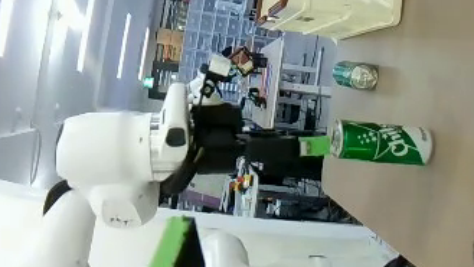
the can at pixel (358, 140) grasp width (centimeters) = 4.9
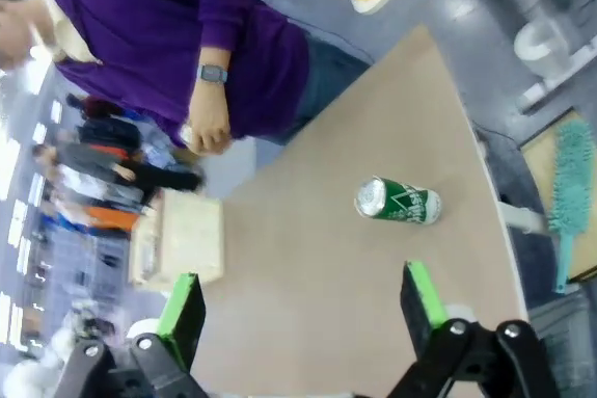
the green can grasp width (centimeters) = 4.8
